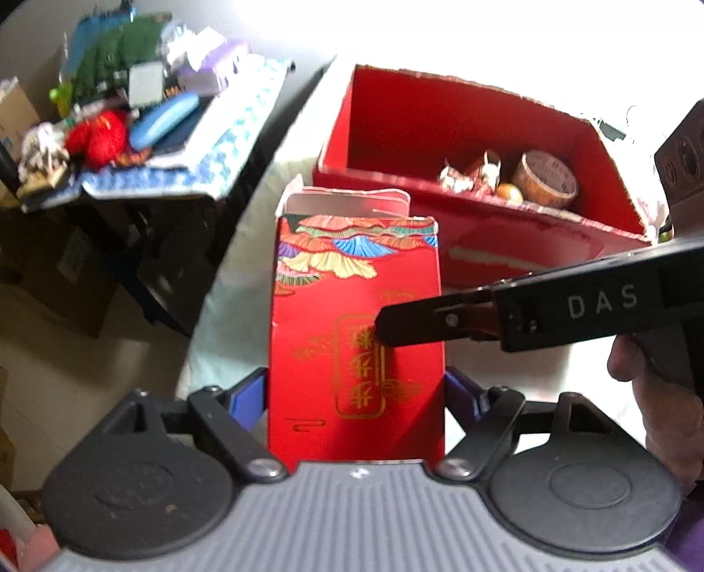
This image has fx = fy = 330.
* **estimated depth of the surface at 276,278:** 14.6 cm
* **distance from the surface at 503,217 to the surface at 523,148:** 21.9 cm
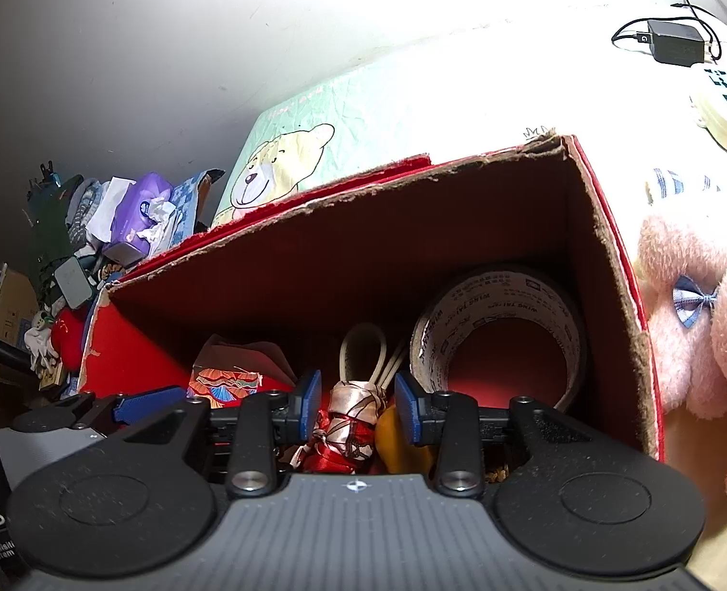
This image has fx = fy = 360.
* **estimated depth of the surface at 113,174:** 66.7 cm
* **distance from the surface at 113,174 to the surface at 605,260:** 93.0 cm
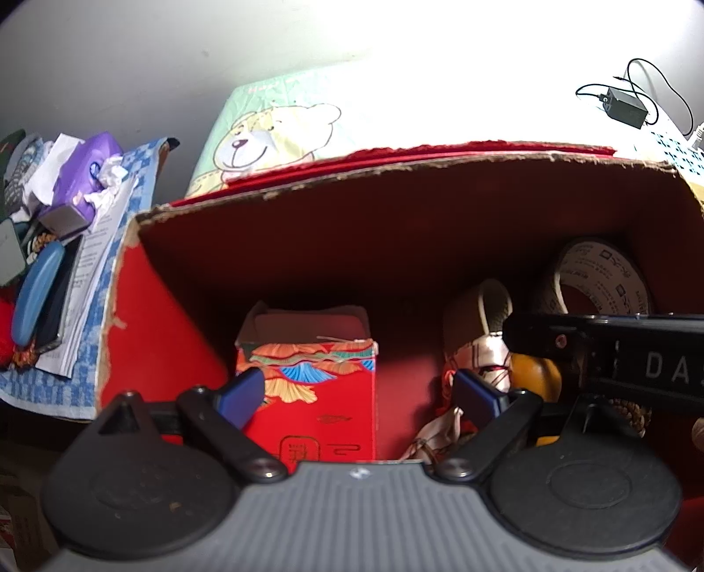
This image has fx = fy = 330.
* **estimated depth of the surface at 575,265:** 20.5 cm
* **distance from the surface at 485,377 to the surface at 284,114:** 37.4 cm
